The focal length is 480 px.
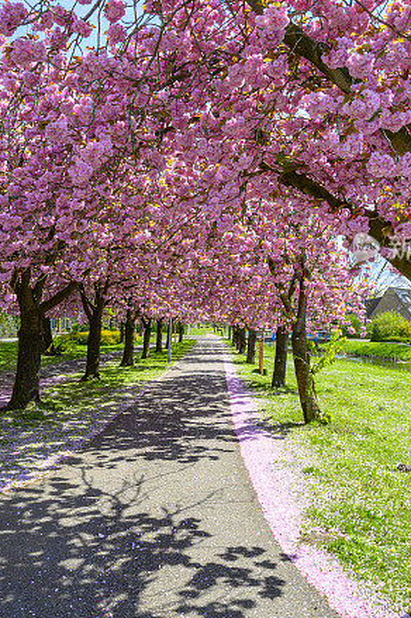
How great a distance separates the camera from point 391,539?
281 inches

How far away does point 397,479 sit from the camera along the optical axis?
9.69 meters

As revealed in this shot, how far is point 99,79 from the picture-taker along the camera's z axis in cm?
584

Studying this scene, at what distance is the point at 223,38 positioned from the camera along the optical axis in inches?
257

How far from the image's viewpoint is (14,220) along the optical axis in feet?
33.8

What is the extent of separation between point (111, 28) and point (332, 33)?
9.40 feet

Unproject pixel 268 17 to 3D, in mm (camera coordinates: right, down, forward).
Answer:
(619, -2886, 4440)

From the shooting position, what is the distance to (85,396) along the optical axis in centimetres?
1815

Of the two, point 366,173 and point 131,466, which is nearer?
point 366,173

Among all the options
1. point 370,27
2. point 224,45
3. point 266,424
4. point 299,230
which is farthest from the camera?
point 266,424

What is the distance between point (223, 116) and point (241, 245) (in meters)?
7.97

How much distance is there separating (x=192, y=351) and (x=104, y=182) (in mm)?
41663

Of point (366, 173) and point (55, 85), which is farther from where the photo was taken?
point (55, 85)

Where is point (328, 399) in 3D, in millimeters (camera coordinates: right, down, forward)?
(4811, 3365, 19630)

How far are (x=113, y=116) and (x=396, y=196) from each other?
3.86 metres

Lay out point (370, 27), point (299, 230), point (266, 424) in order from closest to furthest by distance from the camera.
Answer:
1. point (370, 27)
2. point (299, 230)
3. point (266, 424)

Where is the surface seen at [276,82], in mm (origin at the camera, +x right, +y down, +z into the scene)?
(949, -3041, 6114)

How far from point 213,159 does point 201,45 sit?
164cm

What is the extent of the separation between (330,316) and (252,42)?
18843 millimetres

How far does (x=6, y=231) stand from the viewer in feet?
36.9

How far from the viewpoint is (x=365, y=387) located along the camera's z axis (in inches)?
974

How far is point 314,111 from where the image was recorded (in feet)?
17.1

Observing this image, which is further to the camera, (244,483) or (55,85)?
(244,483)
